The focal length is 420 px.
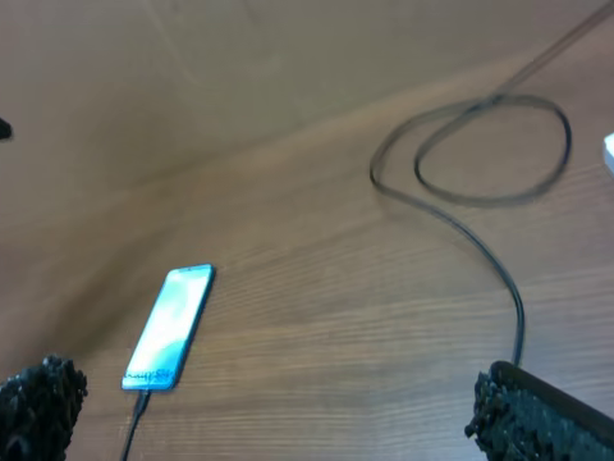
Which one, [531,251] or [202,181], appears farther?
[202,181]

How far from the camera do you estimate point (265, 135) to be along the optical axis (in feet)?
2.296

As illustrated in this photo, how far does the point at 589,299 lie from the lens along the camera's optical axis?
32.2 centimetres

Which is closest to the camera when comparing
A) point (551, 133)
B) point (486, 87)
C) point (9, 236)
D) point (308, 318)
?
point (308, 318)

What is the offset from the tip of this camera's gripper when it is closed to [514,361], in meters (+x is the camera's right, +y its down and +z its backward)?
(0.157, 0.062, -0.216)

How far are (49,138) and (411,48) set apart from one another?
641mm

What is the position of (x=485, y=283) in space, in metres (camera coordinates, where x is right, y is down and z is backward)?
(0.152, 0.045, -0.363)

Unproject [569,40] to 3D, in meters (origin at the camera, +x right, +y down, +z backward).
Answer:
(0.339, -0.246, -0.549)

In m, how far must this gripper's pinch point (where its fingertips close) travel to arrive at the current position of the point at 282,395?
0.294

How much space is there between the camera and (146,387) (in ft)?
1.404

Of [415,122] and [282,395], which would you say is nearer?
[282,395]

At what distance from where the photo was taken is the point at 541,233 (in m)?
0.375

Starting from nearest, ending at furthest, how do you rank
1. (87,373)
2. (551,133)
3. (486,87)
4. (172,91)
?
(551,133) < (87,373) < (486,87) < (172,91)

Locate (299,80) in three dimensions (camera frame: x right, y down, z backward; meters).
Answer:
(-0.011, -0.228, -0.629)

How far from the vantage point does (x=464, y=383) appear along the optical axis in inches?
12.42

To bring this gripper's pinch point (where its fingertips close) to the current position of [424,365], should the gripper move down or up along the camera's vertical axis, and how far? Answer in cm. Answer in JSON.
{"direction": "down", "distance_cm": 7.3}

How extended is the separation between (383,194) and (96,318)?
41.4cm

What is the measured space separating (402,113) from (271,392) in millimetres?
413

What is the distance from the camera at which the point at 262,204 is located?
0.576 m

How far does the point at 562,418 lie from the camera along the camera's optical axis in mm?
72

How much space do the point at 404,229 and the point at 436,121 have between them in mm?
187

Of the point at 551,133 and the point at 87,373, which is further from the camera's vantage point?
the point at 87,373

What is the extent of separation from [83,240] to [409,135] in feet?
1.912

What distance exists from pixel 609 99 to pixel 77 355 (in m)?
0.686

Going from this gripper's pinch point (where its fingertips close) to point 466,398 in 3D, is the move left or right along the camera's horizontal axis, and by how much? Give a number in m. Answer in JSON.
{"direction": "right", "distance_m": 0.121}

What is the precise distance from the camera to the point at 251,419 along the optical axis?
14.28 inches

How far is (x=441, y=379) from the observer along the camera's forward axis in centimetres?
32.3
